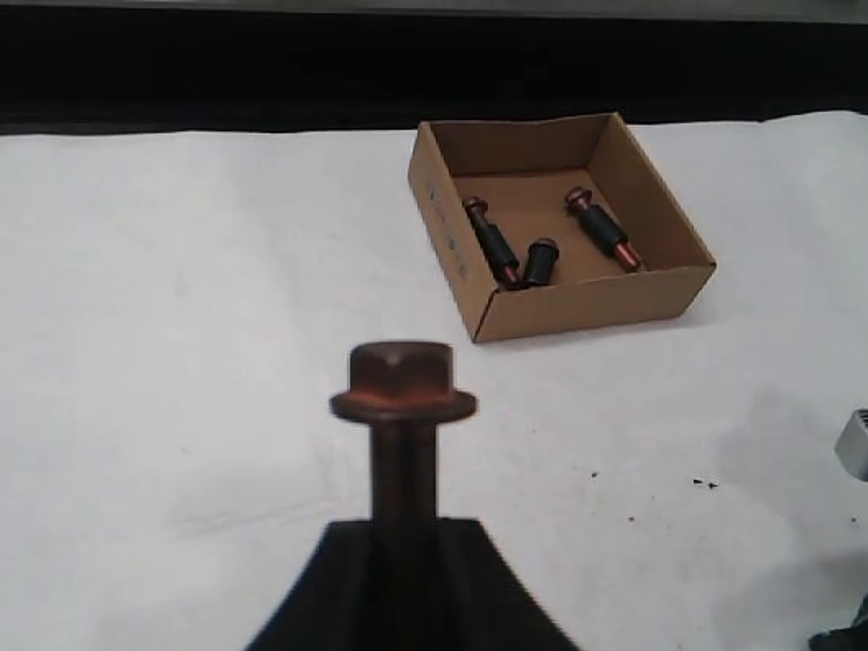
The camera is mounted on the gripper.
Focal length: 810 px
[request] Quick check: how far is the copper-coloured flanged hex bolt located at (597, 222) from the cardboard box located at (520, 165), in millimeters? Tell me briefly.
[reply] Around 73 millimeters.
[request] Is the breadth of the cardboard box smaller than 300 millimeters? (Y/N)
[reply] Y
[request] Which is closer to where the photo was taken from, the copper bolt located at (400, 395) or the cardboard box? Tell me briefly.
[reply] The copper bolt, by the look of it.
